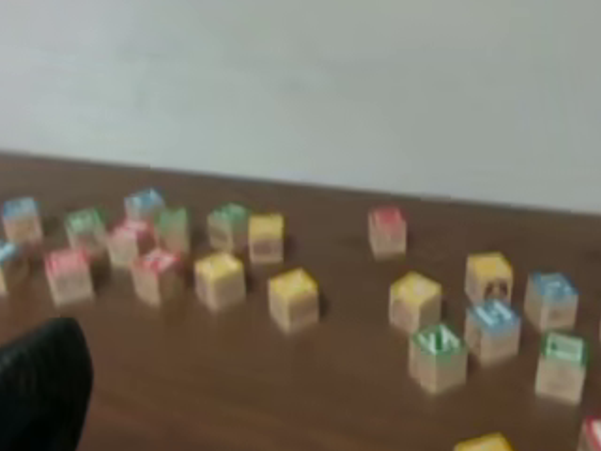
<question>Would the gripper be moving away from the yellow cube near x=489, y=267 if it traveled left? Write 1 for yes and 0 for no.</question>
<answer>1</answer>
<question>If the gripper's fingertips can travel only 20 centimeters, is the blue-lettered block near x=493, y=322 out of reach? Write 1 for yes and 0 for no.</question>
<answer>1</answer>
<question>would the gripper's fingertips end up beyond the yellow cube near x=489, y=267 after going 20 centimeters forward? Write 1 for yes and 0 for no.</question>
<answer>0</answer>
<question>Please say which way the yellow block near x=414, y=288 must be moved horizontally for it to be centred in this photo.</question>
<answer>left</answer>
<question>If the gripper were moved 60 centimeters forward, would its fingertips pass beyond the yellow block near x=414, y=288? Write 1 for yes and 0 for no.</question>
<answer>1</answer>
